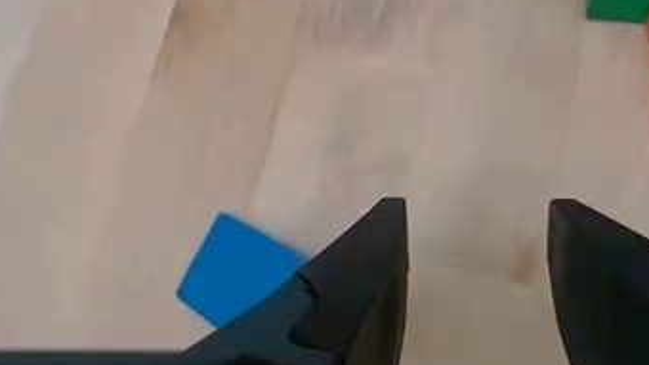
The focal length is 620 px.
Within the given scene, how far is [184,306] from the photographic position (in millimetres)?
206

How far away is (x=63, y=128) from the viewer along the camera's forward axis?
0.732ft

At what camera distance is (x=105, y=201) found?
21.7 centimetres

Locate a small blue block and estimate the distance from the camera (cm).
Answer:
(237, 270), 19.5 cm

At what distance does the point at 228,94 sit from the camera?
0.698 feet

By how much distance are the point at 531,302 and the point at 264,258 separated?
81 millimetres

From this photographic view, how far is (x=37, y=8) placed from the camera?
23.2cm

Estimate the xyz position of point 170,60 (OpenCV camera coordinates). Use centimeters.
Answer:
(-5.1, -4.2, 21.9)

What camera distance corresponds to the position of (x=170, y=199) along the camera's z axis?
212 mm

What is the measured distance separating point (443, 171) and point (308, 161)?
44mm

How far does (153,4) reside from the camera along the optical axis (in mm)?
223

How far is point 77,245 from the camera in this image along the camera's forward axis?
216 mm

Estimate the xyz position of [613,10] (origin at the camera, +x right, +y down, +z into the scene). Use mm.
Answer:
(93, -55, 184)

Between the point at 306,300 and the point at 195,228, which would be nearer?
the point at 306,300

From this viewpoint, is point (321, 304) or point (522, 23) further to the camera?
point (522, 23)

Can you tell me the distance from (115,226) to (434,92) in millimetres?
112

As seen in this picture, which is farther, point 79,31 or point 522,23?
point 79,31

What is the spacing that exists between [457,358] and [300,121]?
8.9cm
